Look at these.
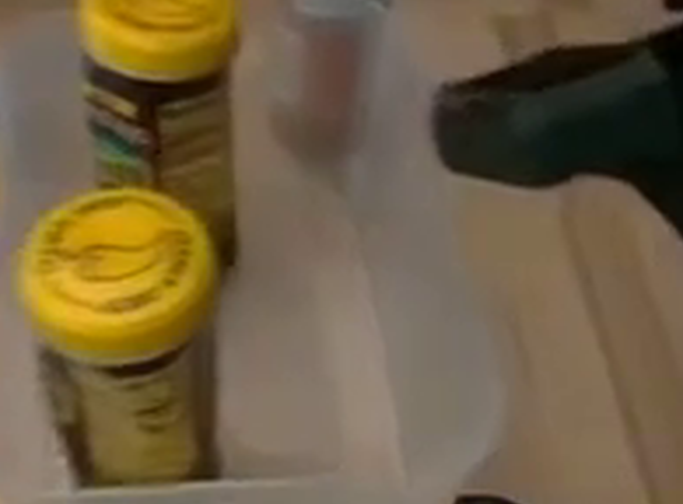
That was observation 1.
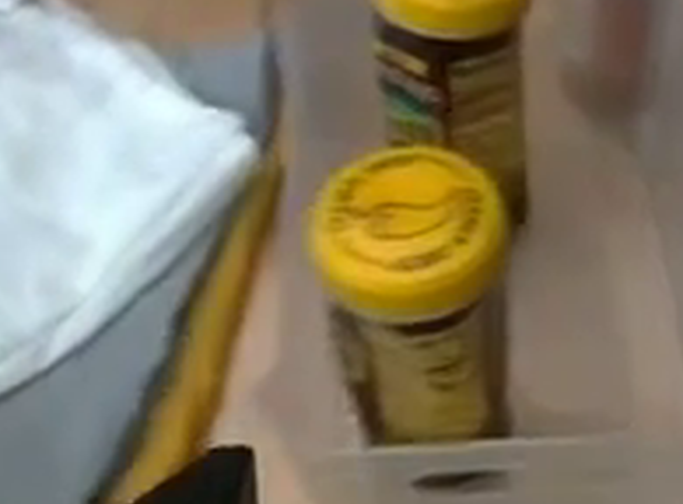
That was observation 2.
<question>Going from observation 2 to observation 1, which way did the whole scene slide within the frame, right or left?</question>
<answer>left</answer>
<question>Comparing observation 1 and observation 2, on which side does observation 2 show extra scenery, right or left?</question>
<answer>left</answer>
